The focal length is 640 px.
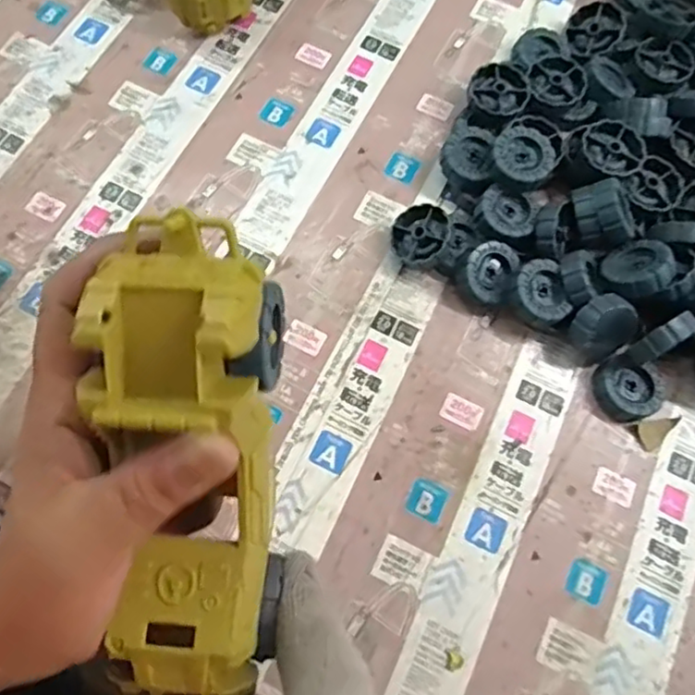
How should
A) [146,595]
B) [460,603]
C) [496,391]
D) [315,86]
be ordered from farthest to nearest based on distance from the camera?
[315,86] > [496,391] > [460,603] > [146,595]

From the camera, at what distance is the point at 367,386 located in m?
0.380

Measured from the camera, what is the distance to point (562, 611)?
356 millimetres

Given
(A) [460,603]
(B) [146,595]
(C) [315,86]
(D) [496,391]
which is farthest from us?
(C) [315,86]

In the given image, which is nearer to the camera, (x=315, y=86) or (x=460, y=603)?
(x=460, y=603)

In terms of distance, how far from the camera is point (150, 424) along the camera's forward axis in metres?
0.188

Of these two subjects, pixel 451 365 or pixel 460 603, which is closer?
pixel 460 603

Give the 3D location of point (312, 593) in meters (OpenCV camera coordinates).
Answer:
(-0.013, 0.092, 0.244)

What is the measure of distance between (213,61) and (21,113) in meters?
0.137

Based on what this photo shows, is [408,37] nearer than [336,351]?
No

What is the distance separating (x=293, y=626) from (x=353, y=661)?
0.024m

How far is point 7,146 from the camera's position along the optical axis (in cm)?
41.9

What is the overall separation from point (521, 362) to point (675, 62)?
0.792ft

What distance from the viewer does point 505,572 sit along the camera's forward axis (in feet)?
1.174

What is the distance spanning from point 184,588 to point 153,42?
39.3cm

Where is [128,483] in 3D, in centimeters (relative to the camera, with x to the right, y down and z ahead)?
(-6.6, 4.1, 19.3)

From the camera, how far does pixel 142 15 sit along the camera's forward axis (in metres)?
0.461

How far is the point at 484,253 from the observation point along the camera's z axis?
15.23 inches

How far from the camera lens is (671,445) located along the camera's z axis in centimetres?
38.8

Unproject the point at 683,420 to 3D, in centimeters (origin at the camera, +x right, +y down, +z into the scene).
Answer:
(20.1, 4.3, 39.5)

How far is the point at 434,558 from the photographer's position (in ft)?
1.167

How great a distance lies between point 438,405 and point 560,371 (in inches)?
3.10

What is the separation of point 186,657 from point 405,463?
0.179 m
